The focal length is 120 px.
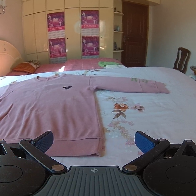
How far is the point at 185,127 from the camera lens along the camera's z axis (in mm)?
285

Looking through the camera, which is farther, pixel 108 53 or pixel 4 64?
pixel 108 53

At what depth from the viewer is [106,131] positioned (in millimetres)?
291

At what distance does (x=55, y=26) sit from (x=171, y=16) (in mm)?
2619

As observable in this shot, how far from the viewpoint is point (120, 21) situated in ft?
8.866

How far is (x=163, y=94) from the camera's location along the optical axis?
45.6 cm

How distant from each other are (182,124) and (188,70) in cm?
235.7

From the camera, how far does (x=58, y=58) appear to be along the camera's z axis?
8.418 feet

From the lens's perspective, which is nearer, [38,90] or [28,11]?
[38,90]

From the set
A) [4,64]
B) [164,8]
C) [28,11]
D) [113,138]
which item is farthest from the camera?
[164,8]

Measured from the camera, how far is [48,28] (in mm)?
2202

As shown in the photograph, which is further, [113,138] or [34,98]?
[34,98]

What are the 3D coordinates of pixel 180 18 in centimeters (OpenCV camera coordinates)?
(174.3, -170.4, 177.6)

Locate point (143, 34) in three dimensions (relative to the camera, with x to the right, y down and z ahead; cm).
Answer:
(128.3, -178.9, 297.3)

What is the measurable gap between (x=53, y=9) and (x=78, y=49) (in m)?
1.131

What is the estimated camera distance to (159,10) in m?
2.317

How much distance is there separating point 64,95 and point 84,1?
101.66 inches

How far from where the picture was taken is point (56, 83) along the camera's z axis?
0.555 m

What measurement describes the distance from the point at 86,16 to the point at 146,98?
251.9 centimetres

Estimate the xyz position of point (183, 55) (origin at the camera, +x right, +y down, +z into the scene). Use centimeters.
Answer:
(174.3, -89.0, 197.5)

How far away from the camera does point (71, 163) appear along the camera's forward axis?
0.693ft

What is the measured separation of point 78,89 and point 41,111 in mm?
181

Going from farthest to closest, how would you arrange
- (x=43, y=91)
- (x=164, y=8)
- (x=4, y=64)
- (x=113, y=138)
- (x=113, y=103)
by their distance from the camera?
(x=164, y=8) → (x=4, y=64) → (x=43, y=91) → (x=113, y=103) → (x=113, y=138)
